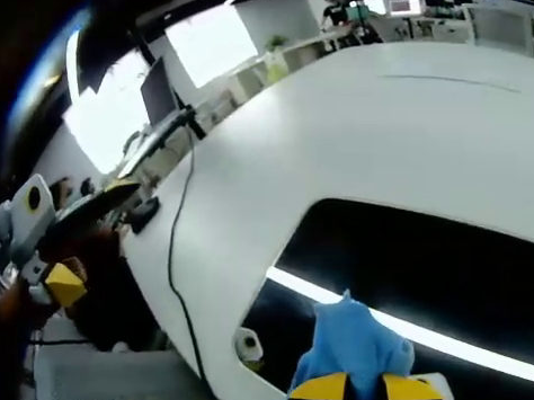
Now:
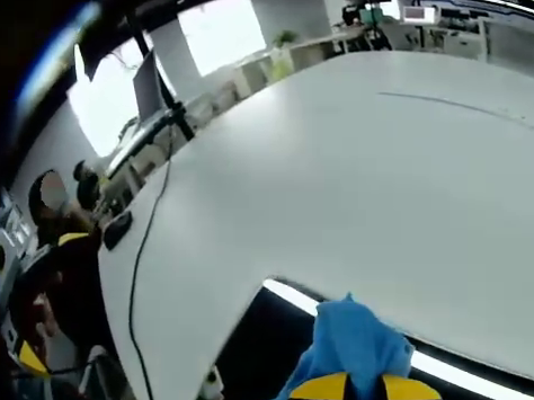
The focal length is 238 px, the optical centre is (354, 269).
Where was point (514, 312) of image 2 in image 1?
[519, 208]
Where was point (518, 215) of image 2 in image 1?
[510, 149]
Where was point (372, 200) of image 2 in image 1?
[392, 146]
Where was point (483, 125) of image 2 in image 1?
[474, 93]
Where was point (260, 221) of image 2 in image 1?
[298, 172]
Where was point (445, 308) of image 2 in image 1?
[464, 206]
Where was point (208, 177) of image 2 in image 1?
[237, 155]
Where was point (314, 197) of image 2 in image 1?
[343, 150]
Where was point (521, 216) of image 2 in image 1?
[512, 149]
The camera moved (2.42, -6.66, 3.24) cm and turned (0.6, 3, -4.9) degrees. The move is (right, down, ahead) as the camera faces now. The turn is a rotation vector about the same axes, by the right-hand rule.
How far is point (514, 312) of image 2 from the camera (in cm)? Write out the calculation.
In image 1: (519, 208)
Lens distortion: too large to triangulate
Depth by eye ~ 13.3 cm
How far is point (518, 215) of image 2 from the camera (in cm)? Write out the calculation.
In image 1: (510, 149)
Lens distortion: too large to triangulate
Depth by eye ~ 17.0 cm
